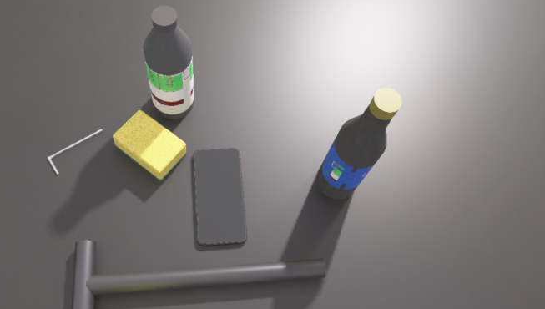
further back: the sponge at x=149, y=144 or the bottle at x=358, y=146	The sponge.
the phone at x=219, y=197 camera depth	27.5 inches.
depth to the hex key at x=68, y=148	27.8 inches.
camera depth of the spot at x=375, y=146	23.2 inches.
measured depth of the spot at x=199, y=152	28.5 inches.
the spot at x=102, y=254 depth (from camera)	25.8 inches.
